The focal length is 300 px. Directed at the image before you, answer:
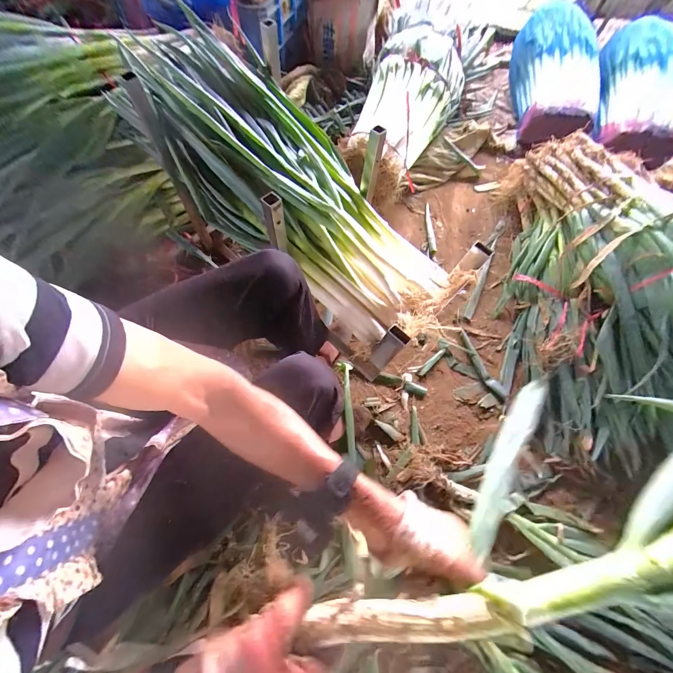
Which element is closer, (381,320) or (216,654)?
(216,654)

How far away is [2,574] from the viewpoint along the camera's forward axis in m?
0.185

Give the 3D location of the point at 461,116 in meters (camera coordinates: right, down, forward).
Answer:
(0.523, -0.920, 1.248)

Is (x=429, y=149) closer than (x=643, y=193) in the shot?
No

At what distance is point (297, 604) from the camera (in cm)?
25.8

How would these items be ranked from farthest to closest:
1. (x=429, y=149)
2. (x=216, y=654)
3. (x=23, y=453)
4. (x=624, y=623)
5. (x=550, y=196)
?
(x=429, y=149), (x=550, y=196), (x=624, y=623), (x=216, y=654), (x=23, y=453)

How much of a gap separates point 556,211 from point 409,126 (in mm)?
524

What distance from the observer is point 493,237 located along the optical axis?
40.17 inches

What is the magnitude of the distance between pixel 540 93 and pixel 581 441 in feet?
4.064

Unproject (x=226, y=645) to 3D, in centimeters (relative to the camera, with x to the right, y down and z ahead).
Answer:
(-9.2, 25.8, 24.9)

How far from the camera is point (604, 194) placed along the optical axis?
788 millimetres

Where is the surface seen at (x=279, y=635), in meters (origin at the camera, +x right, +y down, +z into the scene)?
(-0.046, 0.242, 0.242)

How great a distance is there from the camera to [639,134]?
102.6 cm

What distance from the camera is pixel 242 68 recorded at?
2.281ft

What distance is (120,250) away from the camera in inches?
34.22

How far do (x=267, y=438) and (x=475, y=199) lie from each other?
1131 millimetres

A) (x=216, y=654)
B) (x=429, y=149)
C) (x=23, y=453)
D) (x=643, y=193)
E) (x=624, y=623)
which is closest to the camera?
(x=23, y=453)

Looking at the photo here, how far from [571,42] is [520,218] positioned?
0.672m

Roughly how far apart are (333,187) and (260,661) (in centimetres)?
72.7

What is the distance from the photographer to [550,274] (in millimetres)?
835

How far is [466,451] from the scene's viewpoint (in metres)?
0.762

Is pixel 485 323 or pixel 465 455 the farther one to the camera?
pixel 485 323

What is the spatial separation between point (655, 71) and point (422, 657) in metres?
1.923
